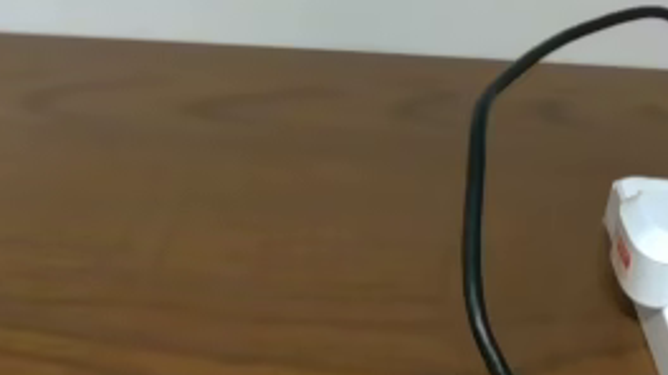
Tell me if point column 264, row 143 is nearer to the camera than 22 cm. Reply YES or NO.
NO

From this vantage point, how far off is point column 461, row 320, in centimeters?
36.1 cm

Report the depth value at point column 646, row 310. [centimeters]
34.6 cm

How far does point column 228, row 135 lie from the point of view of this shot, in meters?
0.507 m

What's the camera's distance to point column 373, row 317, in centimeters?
36.4 cm

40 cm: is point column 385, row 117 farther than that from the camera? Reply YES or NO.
YES

